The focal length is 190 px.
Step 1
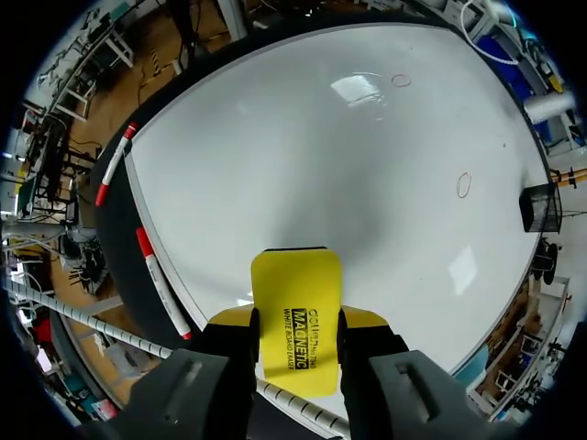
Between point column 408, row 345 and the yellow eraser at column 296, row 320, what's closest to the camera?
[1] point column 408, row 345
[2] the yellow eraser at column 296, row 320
[2]
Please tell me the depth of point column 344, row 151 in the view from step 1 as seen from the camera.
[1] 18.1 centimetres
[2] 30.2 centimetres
[1]
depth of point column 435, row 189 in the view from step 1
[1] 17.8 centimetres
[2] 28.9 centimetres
[1]
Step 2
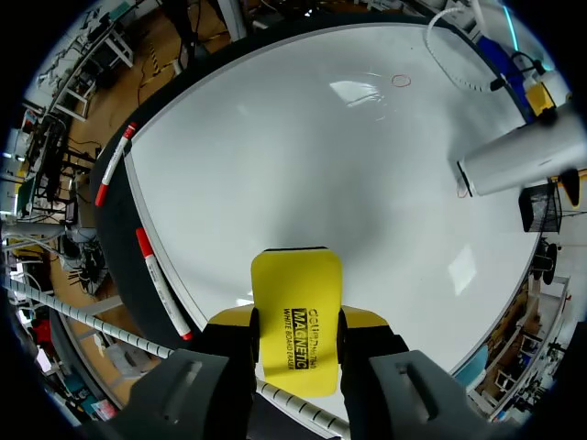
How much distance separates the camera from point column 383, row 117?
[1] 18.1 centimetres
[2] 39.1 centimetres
[1]
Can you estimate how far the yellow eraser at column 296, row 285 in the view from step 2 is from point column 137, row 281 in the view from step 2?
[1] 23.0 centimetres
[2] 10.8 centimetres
[1]
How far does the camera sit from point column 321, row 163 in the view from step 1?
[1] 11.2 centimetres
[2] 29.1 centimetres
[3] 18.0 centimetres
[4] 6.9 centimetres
[3]
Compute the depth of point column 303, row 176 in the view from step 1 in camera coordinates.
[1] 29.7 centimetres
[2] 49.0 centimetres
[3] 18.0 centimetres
[3]
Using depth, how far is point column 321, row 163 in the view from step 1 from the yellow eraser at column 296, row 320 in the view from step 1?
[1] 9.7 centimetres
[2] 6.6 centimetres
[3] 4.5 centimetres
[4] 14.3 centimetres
[4]
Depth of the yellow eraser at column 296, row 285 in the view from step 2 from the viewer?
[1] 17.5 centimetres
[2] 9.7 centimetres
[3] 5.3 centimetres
[2]
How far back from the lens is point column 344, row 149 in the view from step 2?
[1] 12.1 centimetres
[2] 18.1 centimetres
[2]
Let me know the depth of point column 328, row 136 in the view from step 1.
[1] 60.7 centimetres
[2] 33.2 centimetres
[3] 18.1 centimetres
[3]
